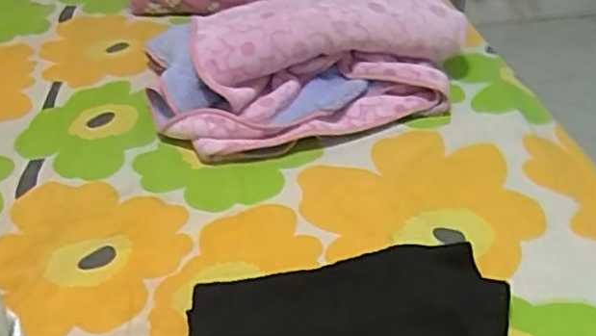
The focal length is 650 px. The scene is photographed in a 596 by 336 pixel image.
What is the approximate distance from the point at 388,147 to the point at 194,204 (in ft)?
1.071

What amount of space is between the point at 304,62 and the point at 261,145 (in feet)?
0.564

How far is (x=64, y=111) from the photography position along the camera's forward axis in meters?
1.175

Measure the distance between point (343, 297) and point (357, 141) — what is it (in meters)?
0.372

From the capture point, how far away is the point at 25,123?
1144 millimetres

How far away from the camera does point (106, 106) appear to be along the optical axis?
1183 millimetres

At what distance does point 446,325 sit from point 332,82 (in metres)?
0.511

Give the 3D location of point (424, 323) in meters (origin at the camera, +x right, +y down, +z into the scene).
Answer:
(0.140, 0.173, 0.729)

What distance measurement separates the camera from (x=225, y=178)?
1.001 metres

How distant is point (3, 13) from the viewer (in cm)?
153.6

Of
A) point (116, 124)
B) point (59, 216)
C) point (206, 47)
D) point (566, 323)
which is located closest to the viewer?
point (566, 323)

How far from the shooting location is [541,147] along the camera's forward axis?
102.9 centimetres

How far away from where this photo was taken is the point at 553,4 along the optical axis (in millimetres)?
2403

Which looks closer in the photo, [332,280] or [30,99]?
[332,280]

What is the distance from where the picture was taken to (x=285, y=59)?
1.065 m

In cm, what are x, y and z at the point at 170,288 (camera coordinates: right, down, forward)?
(-16.1, 15.2, 82.4)

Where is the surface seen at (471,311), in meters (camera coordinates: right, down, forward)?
(0.195, 0.161, 0.735)

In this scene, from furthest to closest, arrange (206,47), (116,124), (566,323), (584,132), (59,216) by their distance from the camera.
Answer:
(584,132) → (116,124) → (206,47) → (59,216) → (566,323)

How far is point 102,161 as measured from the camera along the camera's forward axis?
1045mm

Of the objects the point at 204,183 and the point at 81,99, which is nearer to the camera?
the point at 204,183

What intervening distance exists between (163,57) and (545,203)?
723mm

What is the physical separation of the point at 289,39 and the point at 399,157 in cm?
26.2

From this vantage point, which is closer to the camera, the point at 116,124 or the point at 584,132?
the point at 116,124
